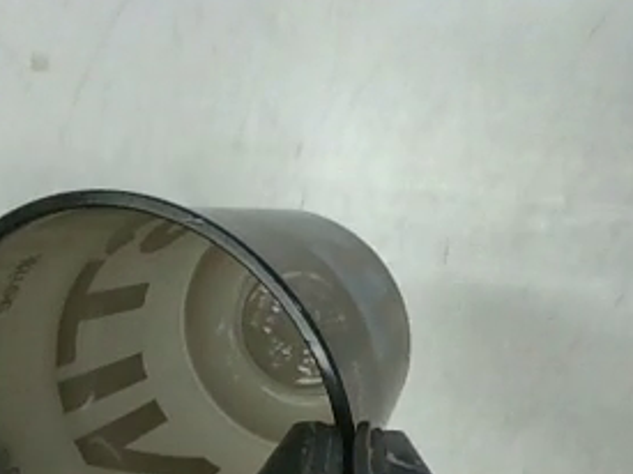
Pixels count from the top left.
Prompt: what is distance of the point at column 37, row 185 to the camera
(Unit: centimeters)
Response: 45.0 cm.

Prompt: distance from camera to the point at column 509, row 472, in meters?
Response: 0.358 m.

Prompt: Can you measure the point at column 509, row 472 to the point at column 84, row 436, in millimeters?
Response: 215 mm.

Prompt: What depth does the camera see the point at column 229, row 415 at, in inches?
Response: 8.9 in.

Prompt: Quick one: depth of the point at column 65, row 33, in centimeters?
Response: 44.6 cm.

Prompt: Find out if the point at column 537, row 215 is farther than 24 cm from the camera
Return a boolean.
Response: True

